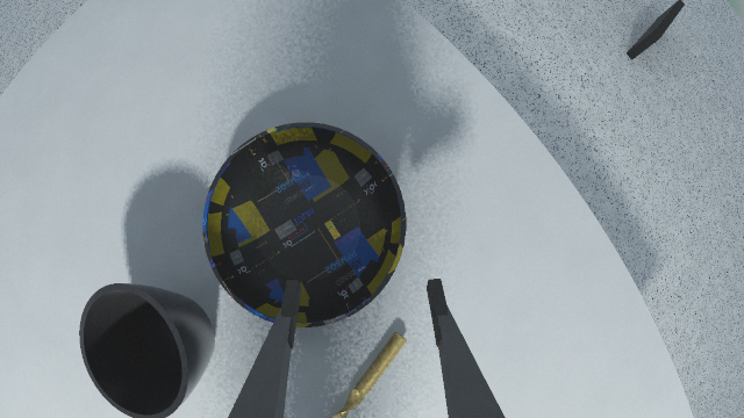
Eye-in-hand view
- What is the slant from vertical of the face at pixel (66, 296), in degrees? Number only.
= 90
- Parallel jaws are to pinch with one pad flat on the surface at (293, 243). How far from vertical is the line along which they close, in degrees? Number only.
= 0
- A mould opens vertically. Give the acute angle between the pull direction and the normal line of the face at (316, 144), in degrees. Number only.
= 56
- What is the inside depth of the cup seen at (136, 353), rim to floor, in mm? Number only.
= 57
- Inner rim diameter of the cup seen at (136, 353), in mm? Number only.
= 72
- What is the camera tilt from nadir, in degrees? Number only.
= 9
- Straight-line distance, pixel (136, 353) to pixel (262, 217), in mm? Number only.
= 135
